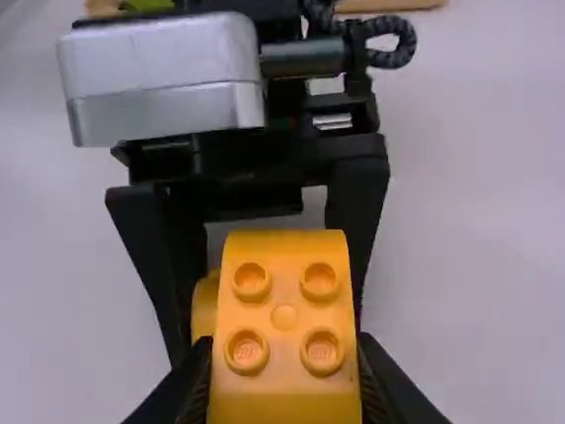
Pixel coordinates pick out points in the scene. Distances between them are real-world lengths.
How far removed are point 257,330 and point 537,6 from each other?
489mm

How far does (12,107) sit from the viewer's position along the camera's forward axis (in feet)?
0.982

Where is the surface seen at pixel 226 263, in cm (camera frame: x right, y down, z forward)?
(-1.4, 1.3, 9.8)

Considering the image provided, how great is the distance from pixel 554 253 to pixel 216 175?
181 mm

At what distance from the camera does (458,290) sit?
18.7 cm

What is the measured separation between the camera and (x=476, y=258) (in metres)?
0.199

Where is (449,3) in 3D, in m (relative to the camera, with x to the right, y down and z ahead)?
(0.180, -0.225, 0.416)

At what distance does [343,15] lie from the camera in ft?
1.295

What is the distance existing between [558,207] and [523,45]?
20.7cm

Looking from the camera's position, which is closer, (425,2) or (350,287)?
(350,287)

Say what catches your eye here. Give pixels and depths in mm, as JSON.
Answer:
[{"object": "curved yellow four-stud block", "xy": [285, 342], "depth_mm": 85}]

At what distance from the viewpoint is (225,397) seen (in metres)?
0.079

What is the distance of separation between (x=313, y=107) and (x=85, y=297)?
14.2cm

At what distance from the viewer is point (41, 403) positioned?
0.518 feet

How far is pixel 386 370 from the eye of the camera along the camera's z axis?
7.2cm

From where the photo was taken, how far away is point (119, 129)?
8.3cm

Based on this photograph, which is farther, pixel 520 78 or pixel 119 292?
pixel 520 78

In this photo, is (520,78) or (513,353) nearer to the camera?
(513,353)
